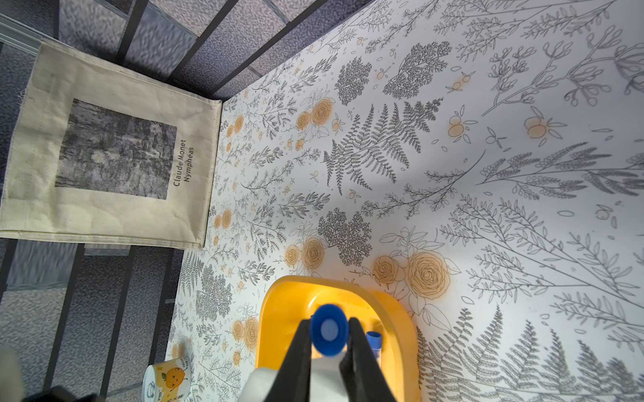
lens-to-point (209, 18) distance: 411 mm
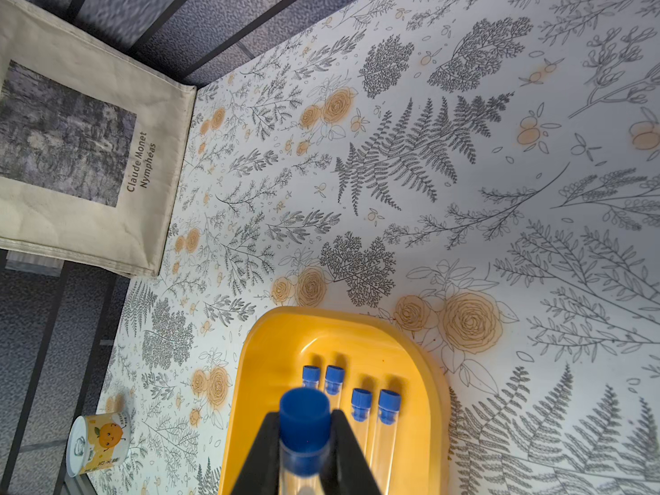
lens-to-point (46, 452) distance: 517 mm
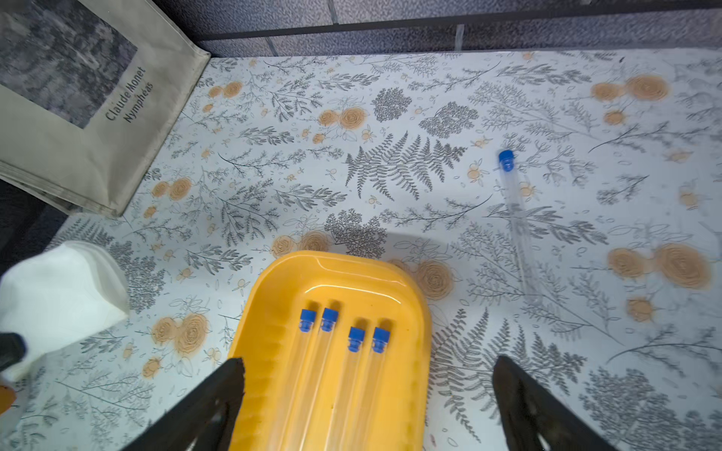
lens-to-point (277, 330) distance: 260 mm
